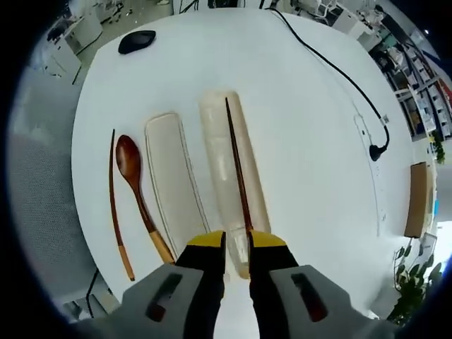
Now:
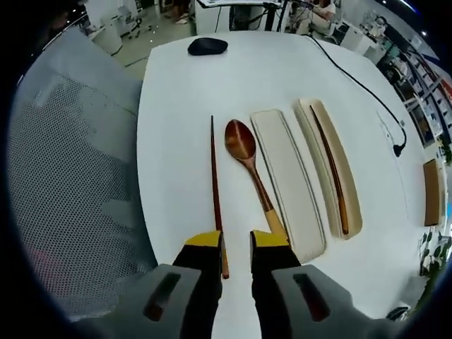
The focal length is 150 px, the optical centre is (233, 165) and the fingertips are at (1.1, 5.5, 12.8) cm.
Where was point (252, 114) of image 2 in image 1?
[147, 123]
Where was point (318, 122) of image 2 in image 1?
[230, 116]
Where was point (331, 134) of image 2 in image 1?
[243, 128]
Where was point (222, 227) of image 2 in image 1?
[123, 242]
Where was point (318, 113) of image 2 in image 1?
[234, 105]
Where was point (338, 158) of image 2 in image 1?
[247, 157]
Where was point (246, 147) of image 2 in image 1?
[131, 164]
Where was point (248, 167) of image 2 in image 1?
[133, 184]
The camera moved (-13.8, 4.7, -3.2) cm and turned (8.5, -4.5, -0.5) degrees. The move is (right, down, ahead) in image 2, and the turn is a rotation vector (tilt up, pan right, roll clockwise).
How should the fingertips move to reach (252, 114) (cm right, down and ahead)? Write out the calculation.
Same point in image 1: (147, 123)
Lens distortion: too large to triangulate
Depth by eye ≈ 23.1 cm
Right of the camera ≈ 3.1 cm
Down from the camera ≈ -8.1 cm
From the fingertips = (right, down, depth) - fingertips = (3.1, -8.1, 23.1) - (1.1, 5.5, 12.8) = (2.0, -13.6, 10.3) cm
Between the fingers? no
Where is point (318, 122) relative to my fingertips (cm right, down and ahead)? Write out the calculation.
Same point in image 1: (230, 116)
Lens distortion: too large to triangulate
Depth by eye ≈ 22.6 cm
Right of the camera ≈ 15.1 cm
Down from the camera ≈ -7.5 cm
From the fingertips = (right, down, depth) - fingertips = (15.1, -7.5, 22.6) - (1.1, 5.5, 12.8) = (14.0, -13.0, 9.8) cm
Between the fingers? no
